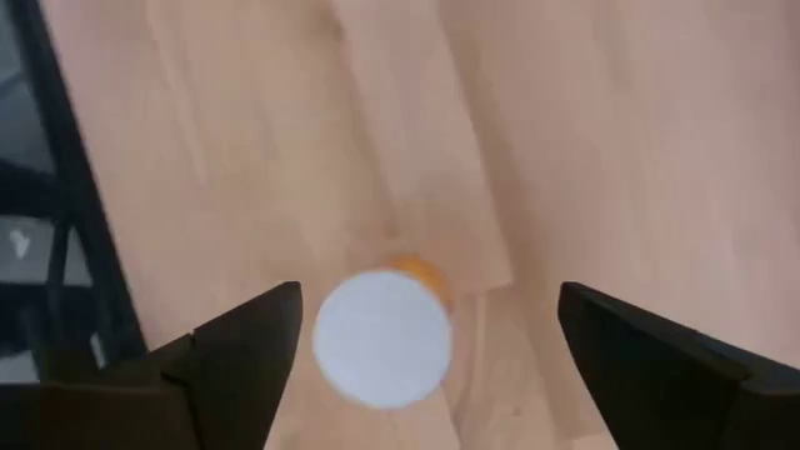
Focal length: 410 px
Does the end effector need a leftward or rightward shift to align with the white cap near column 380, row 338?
left
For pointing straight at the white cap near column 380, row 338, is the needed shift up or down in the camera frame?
down
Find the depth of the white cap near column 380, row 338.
approx. 5 inches
